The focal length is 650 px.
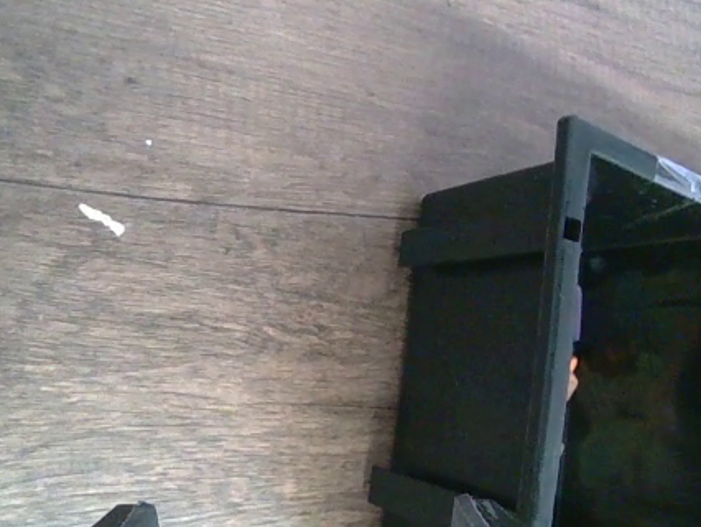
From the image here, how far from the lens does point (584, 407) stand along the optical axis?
297mm

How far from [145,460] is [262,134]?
11.7 centimetres

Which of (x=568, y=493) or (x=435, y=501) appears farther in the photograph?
(x=568, y=493)

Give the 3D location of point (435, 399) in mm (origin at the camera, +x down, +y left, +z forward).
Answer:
(49, -30, 232)

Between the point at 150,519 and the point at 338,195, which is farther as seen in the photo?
the point at 338,195

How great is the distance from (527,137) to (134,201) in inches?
7.30

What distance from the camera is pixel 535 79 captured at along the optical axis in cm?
31.1

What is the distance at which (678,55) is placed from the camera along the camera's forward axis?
1.248 ft

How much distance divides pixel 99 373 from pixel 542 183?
0.149 metres

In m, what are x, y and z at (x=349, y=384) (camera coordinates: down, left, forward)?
(0.045, 0.001, 0.240)

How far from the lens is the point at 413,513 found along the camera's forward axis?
21.4cm

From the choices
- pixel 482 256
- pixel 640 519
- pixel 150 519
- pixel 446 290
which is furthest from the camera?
pixel 640 519

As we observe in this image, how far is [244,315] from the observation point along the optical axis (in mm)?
218

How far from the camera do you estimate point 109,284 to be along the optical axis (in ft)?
0.635

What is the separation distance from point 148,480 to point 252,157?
0.113 m

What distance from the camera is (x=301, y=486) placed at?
226mm

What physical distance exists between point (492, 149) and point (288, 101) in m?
0.102

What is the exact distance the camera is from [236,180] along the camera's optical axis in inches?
8.69

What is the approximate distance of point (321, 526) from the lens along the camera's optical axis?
229 mm

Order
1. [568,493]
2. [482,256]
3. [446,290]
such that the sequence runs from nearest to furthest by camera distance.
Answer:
[482,256] → [446,290] → [568,493]

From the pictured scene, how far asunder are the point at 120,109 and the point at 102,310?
0.063 metres

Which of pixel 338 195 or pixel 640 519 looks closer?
pixel 338 195

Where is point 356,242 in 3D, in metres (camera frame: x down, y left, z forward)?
(-0.008, -0.002, 0.247)
